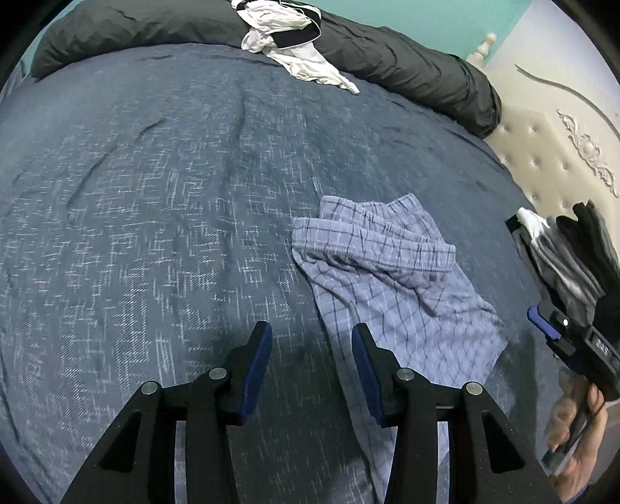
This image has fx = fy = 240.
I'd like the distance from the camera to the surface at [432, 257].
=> approx. 178 millimetres
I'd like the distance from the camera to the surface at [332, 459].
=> approx. 118 millimetres
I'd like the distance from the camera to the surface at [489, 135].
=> approx. 687 millimetres
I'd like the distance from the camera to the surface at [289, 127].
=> approx. 271 millimetres
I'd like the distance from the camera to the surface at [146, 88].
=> approx. 220 millimetres
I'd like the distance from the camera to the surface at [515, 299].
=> approx. 280 millimetres
